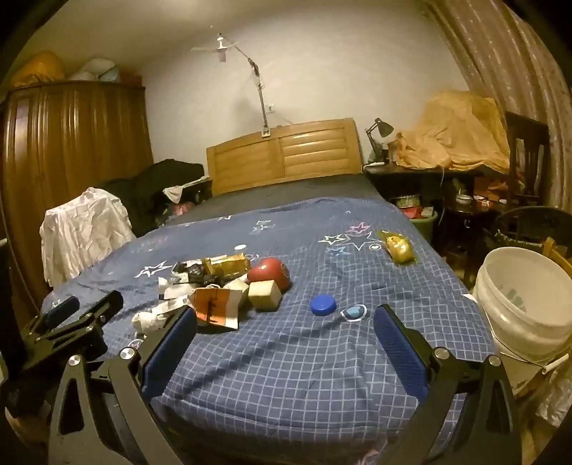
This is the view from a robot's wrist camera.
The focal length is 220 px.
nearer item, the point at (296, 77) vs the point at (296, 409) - the point at (296, 409)
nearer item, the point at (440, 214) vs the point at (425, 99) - the point at (440, 214)
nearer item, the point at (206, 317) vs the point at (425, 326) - the point at (425, 326)
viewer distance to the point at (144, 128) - 208 cm
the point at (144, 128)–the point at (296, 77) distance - 196 cm
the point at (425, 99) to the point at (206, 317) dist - 227 cm
